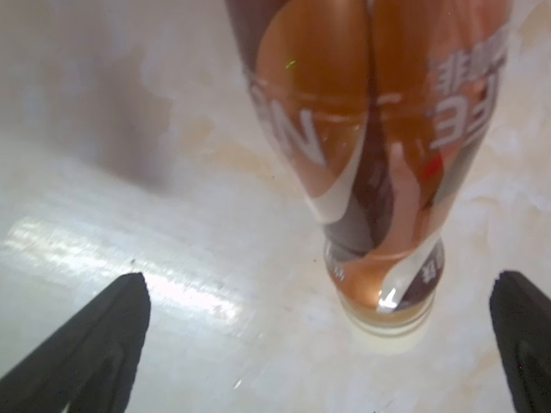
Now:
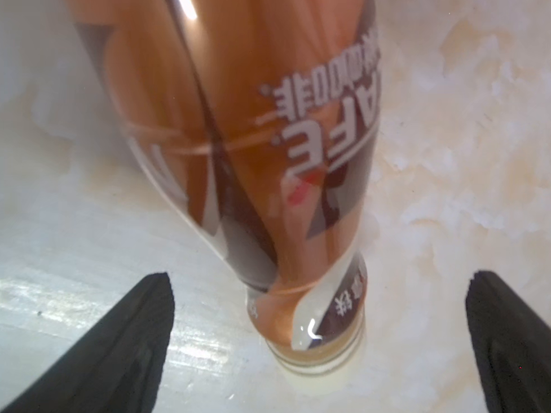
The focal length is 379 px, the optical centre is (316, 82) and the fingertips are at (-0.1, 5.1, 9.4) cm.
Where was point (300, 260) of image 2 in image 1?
[411, 228]
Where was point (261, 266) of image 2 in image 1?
[370, 232]
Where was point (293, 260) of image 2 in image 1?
[403, 228]
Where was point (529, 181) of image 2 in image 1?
out of view
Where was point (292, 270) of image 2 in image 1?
[398, 237]
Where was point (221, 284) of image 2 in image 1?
[296, 246]
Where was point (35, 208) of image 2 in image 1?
[134, 163]
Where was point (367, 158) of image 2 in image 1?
[484, 136]
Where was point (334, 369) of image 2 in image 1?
[407, 333]
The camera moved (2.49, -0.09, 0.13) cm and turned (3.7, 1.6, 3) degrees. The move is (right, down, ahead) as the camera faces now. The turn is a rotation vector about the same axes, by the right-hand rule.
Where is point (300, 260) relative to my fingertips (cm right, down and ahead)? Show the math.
Same point in image 1: (411, 228)
Lens distortion: small
With the camera's turn undone = (411, 228) rotated by (-3.7, -1.6, -3) degrees = (411, 251)
Parallax in x = 411 - 300 = 111 px
Pixels from centre = 411 - 316 = 95 px
Depth = (focal length × move right - pixels from centre × move ahead) / parallax = (379 × 2.49 - 95 × 0.13) / 111 = (943.71 - 12.35) / 111 = 931.36 / 111 = 8.4 cm
Right of the camera ≈ -0.4 cm
Down from the camera ≈ 3.7 cm
Offset = (right, down, depth) - fingertips = (-0.4, 3.7, 8.4) - (-0.1, 5.1, 9.4) = (-0.3, -1.4, -1.0) cm
Between the fingers? maybe
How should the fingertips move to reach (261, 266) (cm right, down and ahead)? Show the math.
Same point in image 1: (370, 232)
Lens distortion: small
With the camera's turn undone = (370, 232) rotated by (-3.7, -1.6, -3) degrees = (369, 258)
Parallax in x = 369 - 261 = 108 px
Pixels from centre = 369 - 316 = 53 px
Depth = (focal length × move right - pixels from centre × move ahead) / parallax = (379 × 2.49 - 53 × 0.13) / 108 = (943.71 - 6.89) / 108 = 936.82 / 108 = 8.7 cm
Right of the camera ≈ -1.3 cm
Down from the camera ≈ 4.0 cm
Offset = (right, down, depth) - fingertips = (-1.3, 4.0, 8.7) - (-0.1, 5.1, 9.4) = (-1.2, -1.1, -0.7) cm
Between the fingers? maybe
